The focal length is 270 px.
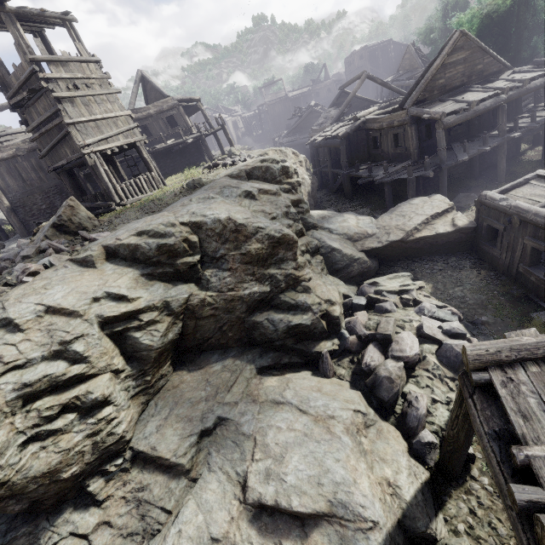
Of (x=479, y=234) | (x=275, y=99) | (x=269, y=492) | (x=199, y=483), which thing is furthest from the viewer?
(x=275, y=99)

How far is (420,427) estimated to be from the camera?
6.87 meters

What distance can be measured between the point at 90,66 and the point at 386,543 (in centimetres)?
2022

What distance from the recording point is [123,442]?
6.41 m

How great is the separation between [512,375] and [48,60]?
60.5 feet

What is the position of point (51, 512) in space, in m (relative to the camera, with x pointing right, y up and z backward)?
(-4.81, -5.22, -5.94)

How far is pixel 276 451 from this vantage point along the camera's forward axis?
6457 mm

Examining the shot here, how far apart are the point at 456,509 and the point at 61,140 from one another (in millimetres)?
19644

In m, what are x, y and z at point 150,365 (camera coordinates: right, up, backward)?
(-3.22, -2.45, -7.17)

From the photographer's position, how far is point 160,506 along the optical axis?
20.3 ft

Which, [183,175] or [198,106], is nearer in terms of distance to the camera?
[183,175]

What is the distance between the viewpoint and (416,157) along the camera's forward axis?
695 inches

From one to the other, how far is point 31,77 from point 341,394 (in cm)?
1748

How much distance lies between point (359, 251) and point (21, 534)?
45.0 feet

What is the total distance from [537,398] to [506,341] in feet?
2.77

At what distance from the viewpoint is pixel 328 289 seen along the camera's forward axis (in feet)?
32.7

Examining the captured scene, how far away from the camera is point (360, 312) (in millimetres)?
10297

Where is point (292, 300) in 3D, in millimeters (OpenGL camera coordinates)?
(676, -935, -9203)

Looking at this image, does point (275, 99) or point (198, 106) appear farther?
point (275, 99)

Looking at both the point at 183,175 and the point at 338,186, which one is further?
the point at 338,186

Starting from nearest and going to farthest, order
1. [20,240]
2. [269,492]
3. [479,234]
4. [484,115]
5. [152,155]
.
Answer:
[269,492], [20,240], [479,234], [484,115], [152,155]

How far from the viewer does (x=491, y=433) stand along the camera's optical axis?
3.62m

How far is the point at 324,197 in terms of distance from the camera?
24719mm
